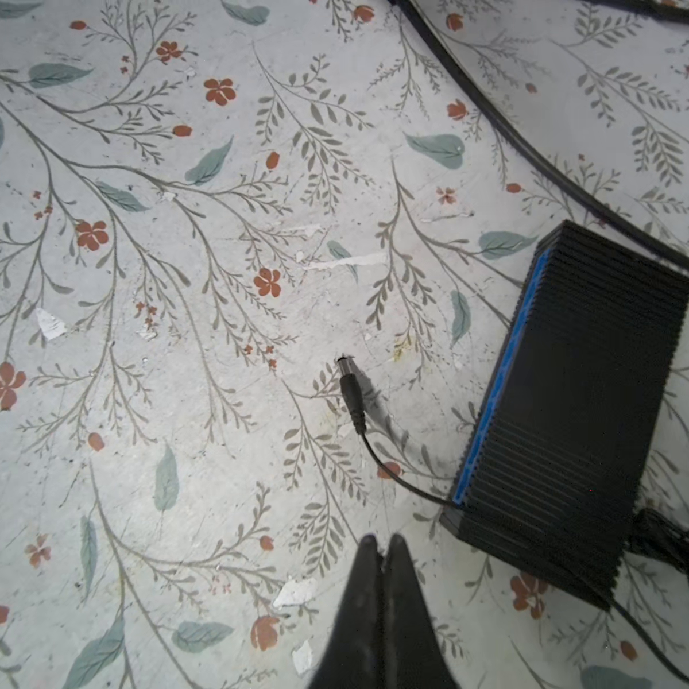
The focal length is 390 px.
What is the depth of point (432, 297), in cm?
19.6
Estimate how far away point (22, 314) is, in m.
0.180
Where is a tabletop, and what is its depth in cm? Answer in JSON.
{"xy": [92, 299], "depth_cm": 18.4}
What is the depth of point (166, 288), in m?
0.187
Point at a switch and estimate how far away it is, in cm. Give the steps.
Location: (575, 418)
Edge pixels: (523, 571), (634, 252)
Apparent size = √((634 - 523)² + (571 - 252)²) = 338 px
Physical size ≈ 13.8 cm
Distance = focal length · physical size / apparent size = 390 · 13.8 / 338 = 15.9 cm
